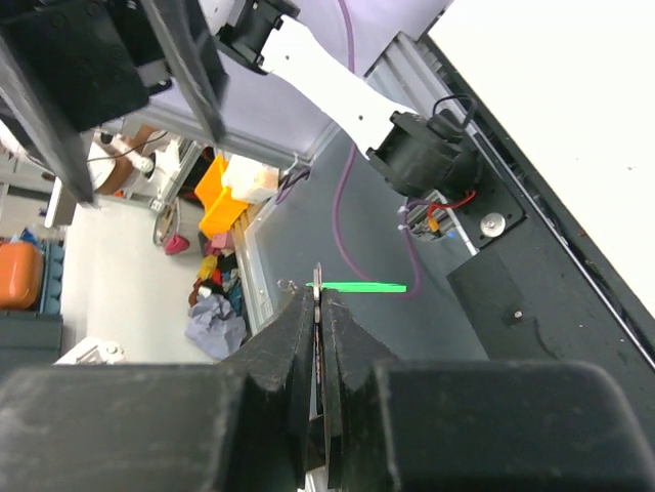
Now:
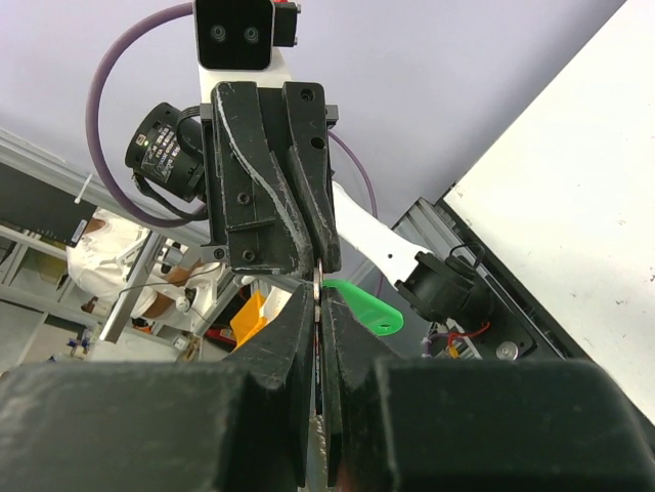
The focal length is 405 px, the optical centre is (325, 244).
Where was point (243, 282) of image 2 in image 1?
[204, 145]
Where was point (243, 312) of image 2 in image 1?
[206, 178]
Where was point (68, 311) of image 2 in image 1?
[28, 181]
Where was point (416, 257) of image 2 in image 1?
[391, 119]
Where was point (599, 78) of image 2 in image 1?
out of view
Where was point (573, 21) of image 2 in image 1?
out of view
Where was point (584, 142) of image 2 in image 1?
out of view
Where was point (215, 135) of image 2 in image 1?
out of view
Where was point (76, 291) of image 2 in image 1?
[31, 159]
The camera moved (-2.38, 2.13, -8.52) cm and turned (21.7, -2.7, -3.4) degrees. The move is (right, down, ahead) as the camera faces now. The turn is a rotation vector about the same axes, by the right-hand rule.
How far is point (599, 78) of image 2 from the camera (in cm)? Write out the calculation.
Match in image 1: out of view, so can't triangulate
Depth ≈ 60.2 cm
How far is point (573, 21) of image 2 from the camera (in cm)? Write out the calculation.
Match in image 1: out of view, so can't triangulate
Depth ≈ 66.3 cm
